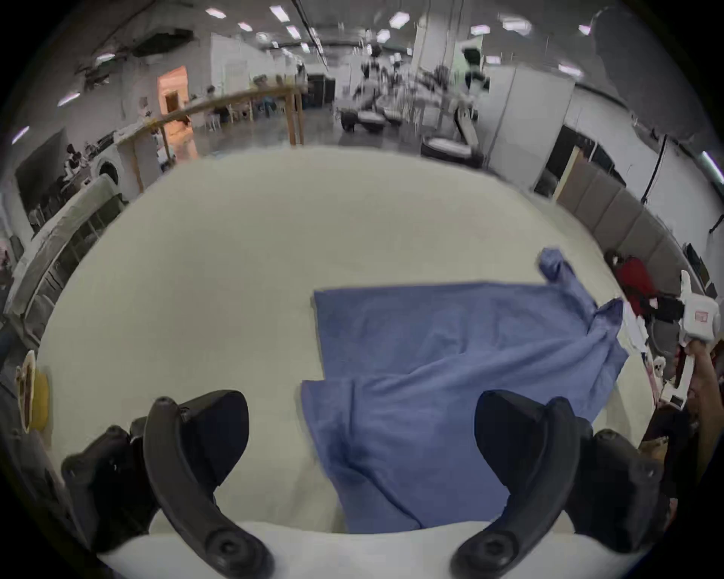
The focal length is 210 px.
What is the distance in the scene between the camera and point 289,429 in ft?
0.533

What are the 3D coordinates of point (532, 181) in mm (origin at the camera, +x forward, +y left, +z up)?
(1907, -2144, 1363)

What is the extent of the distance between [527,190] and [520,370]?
9.793ft

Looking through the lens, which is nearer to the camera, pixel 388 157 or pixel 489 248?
pixel 489 248

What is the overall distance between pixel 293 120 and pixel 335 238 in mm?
1505

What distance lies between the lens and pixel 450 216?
0.435m

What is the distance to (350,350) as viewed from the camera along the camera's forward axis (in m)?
0.221

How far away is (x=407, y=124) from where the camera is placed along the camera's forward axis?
3557 mm

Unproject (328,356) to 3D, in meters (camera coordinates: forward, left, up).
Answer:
(0.214, 0.035, -0.069)

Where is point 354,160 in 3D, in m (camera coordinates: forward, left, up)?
(0.611, 0.026, 0.420)

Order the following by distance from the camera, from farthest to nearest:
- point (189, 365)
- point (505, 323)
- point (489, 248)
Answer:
1. point (489, 248)
2. point (505, 323)
3. point (189, 365)

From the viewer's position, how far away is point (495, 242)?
1.310 feet

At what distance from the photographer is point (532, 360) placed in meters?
0.229

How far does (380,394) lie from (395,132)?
14.507ft

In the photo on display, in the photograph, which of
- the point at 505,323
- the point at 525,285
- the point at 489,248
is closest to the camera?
the point at 505,323

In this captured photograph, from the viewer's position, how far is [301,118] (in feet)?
5.213

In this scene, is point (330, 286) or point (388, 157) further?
point (388, 157)

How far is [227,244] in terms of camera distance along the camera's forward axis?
305 millimetres

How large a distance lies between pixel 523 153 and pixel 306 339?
3307 mm

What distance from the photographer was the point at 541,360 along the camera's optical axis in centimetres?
23.0

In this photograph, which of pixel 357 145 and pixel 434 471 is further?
pixel 357 145

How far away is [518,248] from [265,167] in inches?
28.08

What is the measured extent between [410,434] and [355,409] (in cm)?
5.9
